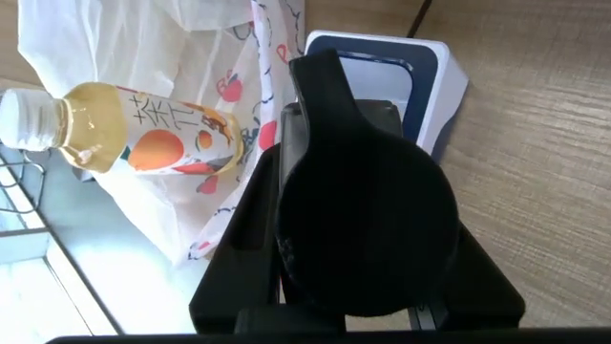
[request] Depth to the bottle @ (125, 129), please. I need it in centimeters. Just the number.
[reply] 22.9
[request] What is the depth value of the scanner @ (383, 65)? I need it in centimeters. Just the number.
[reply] 17.5
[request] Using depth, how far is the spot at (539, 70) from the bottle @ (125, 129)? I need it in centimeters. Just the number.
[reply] 27.5
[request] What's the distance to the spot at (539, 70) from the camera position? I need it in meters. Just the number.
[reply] 0.183
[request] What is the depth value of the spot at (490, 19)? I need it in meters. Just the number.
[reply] 0.200
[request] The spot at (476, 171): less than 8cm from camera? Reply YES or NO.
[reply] NO.
